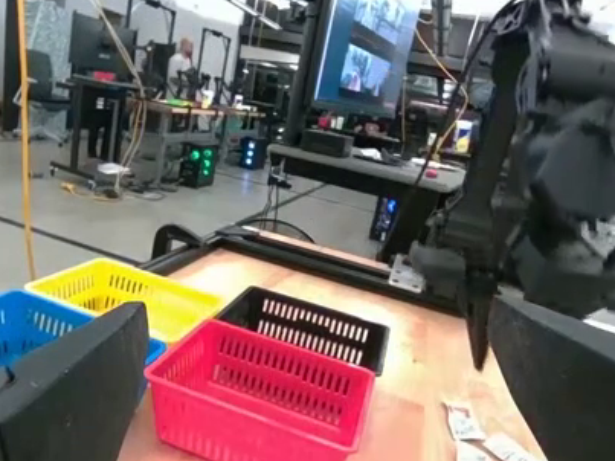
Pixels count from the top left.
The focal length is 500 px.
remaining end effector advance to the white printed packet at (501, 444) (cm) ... 24.5
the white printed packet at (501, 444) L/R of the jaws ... right
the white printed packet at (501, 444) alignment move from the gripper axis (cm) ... right: 19.3 and down: 27.0
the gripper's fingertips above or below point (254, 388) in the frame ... above
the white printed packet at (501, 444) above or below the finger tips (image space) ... below
